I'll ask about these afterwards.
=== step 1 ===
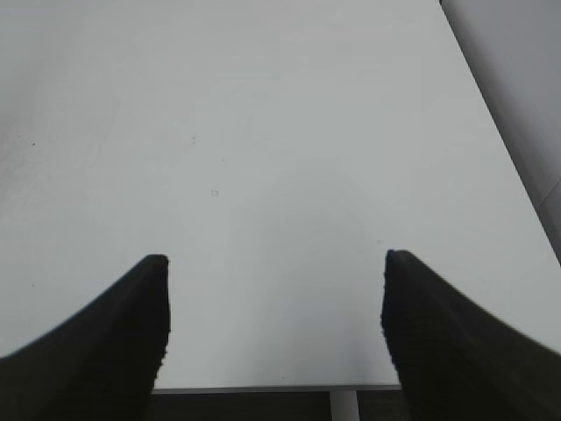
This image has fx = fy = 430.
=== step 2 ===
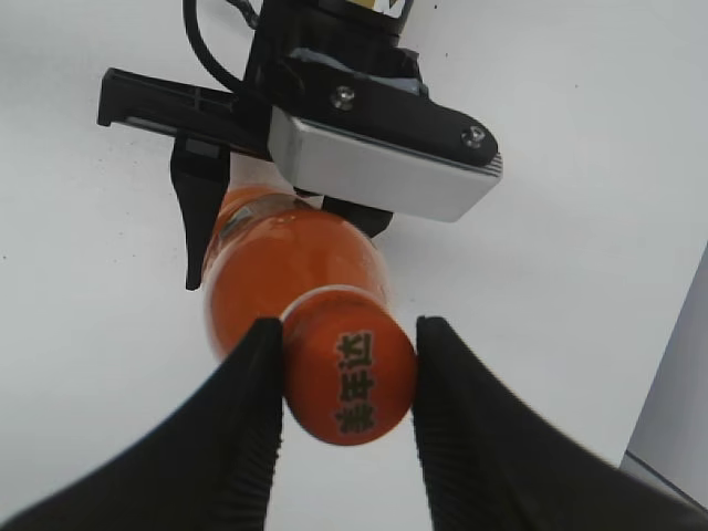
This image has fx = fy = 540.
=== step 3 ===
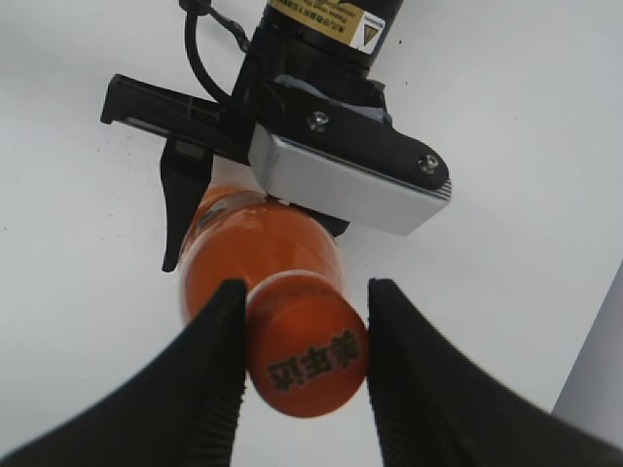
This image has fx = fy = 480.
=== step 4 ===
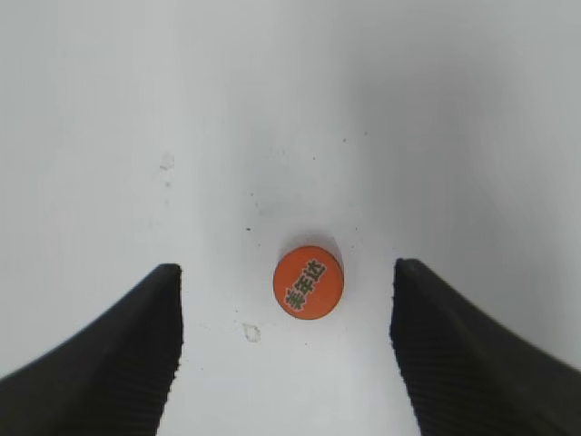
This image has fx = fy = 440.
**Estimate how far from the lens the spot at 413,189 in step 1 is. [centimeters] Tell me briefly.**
45.6 centimeters or so.

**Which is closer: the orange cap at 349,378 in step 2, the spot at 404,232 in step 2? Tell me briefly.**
The orange cap at 349,378 in step 2, by the look of it.

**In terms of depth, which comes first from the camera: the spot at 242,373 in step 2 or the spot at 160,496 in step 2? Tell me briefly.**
The spot at 160,496 in step 2, I think.

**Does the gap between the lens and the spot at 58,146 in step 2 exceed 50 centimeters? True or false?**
false

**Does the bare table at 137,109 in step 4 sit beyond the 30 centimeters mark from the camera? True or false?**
false

